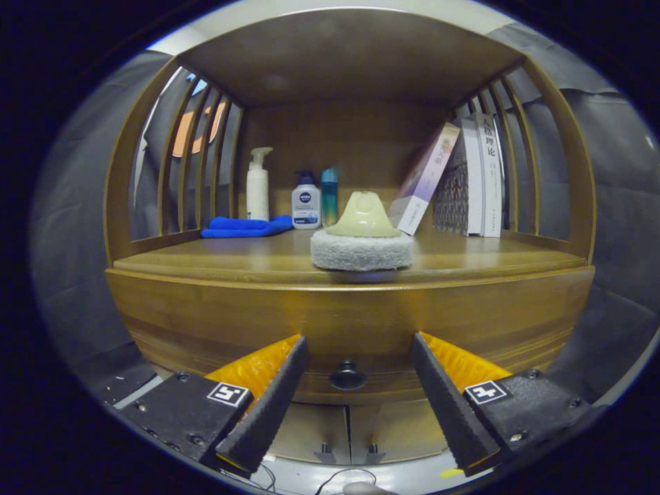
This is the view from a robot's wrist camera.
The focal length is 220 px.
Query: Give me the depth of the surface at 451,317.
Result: Looking through the camera, the surface at 451,317 is about 5.3 inches away.
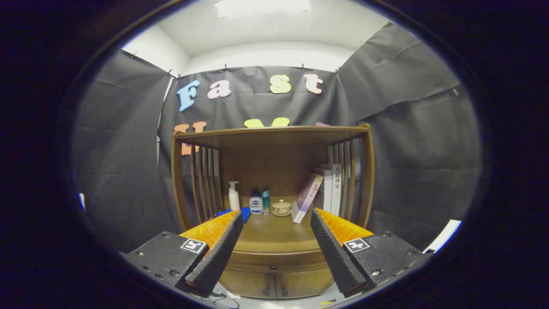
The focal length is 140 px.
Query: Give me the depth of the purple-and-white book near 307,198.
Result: Looking through the camera, the purple-and-white book near 307,198 is about 20.6 inches away.
